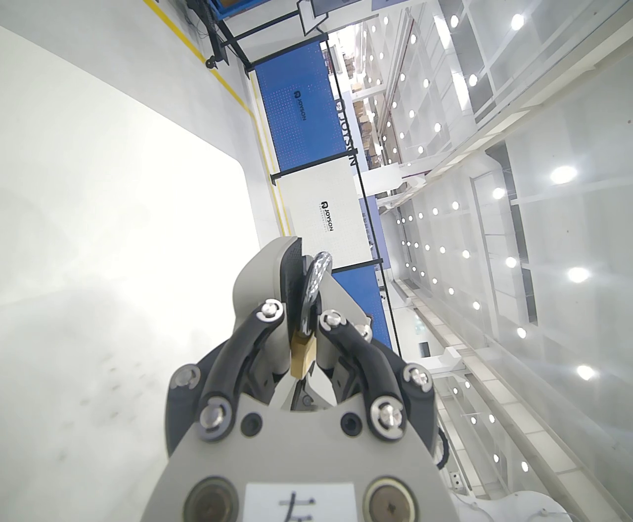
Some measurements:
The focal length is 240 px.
distant one of the spot at pixel (214, 308), the spot at pixel (148, 183) = The spot at pixel (214, 308)
the spot at pixel (229, 61) camera depth = 2.4 m
the spot at pixel (171, 41) range from camera = 1.5 m
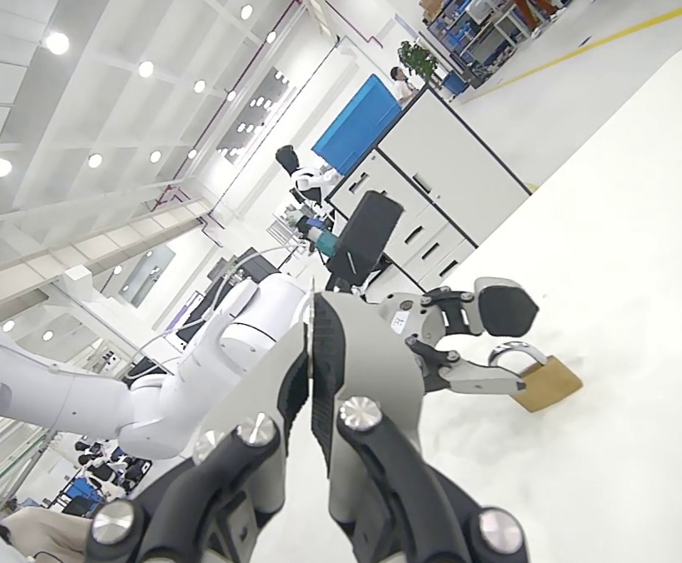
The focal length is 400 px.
distant one of the spot at pixel (563, 403), the spot at pixel (209, 391) = The spot at pixel (209, 391)
the spot at pixel (523, 376) camera depth = 0.3 m
the spot at pixel (645, 555) range from camera = 0.2 m
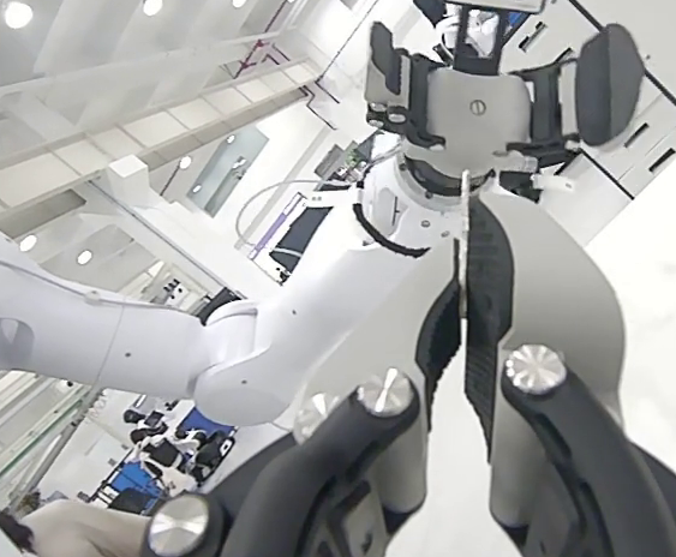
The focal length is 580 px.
distant one of the spot at pixel (550, 324), the spot at pixel (111, 330) = The spot at pixel (111, 330)
the spot at pixel (352, 246) camera depth = 0.5 m
the spot at pixel (338, 133) range from camera = 7.0 m
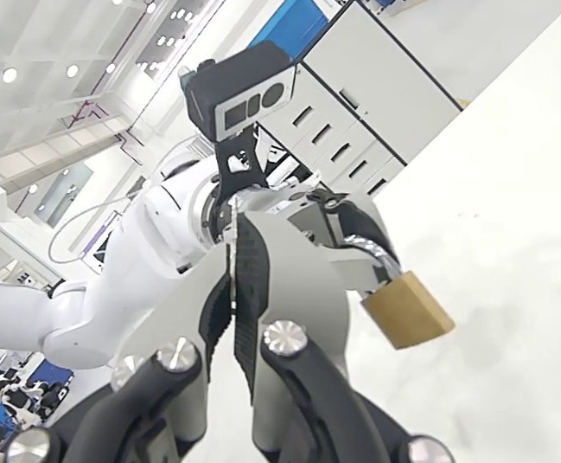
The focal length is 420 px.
distant one of the spot at pixel (169, 392), the spot at pixel (49, 335) = The spot at pixel (49, 335)
the spot at pixel (551, 434) camera depth = 0.2 m
the spot at pixel (331, 334) range from camera = 0.1 m
